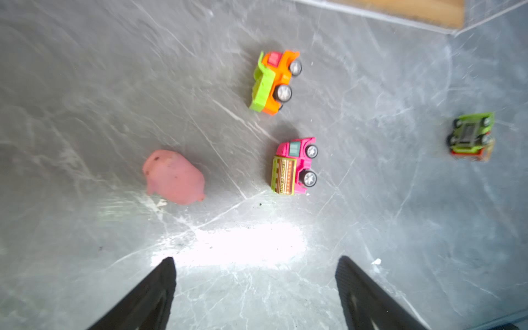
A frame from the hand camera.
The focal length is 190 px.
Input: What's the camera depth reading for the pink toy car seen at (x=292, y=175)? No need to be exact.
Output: In camera coordinates, the pink toy car seen at (x=292, y=175) has a depth of 156 millimeters.
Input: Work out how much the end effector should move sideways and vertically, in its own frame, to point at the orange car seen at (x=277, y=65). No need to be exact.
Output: Aligning the claw with the orange car seen at (x=277, y=65) in the gripper's frame takes 18 millimeters right and 86 millimeters up.
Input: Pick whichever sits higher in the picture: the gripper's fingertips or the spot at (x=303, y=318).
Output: The gripper's fingertips are higher in the picture.
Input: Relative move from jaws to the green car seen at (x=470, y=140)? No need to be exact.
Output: Getting the fingertips onto the green car seen at (x=470, y=140) requires moving 262 millimeters right, 9 millimeters up and 148 millimeters forward.
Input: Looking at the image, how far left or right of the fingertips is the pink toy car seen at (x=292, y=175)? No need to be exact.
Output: The off-center distance of the pink toy car seen at (x=292, y=175) from the gripper centerline is 31 millimeters right.
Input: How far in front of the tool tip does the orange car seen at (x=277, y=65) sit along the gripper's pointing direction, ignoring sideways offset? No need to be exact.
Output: The forward offset of the orange car seen at (x=277, y=65) from the gripper's fingertips along the gripper's pointing direction is 101 millimeters.
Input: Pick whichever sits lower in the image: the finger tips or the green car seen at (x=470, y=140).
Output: The finger tips are lower in the image.
